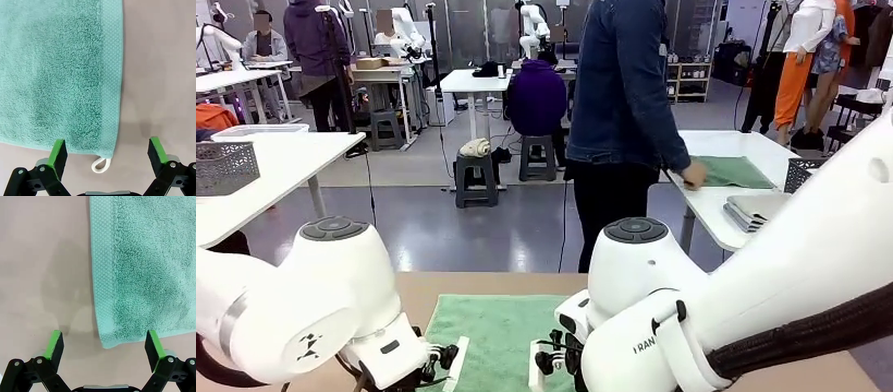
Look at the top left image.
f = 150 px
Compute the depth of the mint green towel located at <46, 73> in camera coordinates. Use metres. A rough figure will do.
0.14
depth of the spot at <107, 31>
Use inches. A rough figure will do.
5
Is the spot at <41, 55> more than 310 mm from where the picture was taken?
no
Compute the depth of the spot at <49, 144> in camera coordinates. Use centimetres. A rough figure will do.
17
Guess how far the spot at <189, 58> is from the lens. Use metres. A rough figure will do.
0.12
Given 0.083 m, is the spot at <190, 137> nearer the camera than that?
no
